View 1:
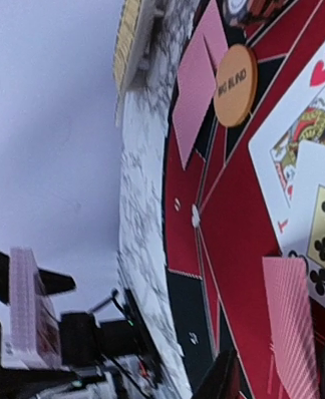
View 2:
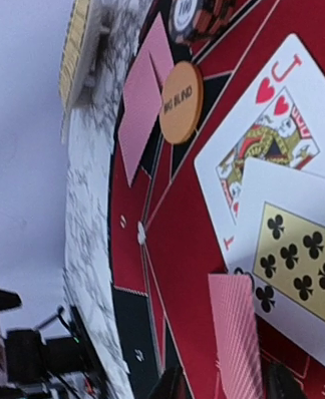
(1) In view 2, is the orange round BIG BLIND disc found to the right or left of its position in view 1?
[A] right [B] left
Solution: B
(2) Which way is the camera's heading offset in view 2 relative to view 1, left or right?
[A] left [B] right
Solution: B
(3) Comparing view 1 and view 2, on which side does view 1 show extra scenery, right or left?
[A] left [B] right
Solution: A
